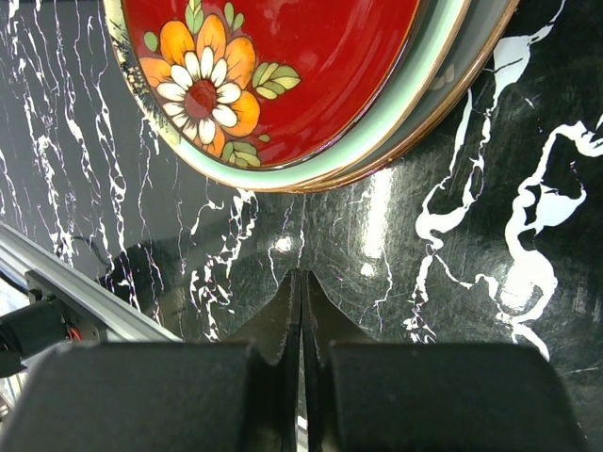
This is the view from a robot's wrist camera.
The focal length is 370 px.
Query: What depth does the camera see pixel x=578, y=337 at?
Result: 15.7 cm
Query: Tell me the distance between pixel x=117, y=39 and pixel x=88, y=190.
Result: 21.3 cm
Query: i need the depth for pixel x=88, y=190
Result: 37.1 cm
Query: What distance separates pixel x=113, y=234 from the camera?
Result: 36.7 cm
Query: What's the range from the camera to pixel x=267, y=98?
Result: 16.4 cm
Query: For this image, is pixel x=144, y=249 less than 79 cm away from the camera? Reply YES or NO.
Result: YES
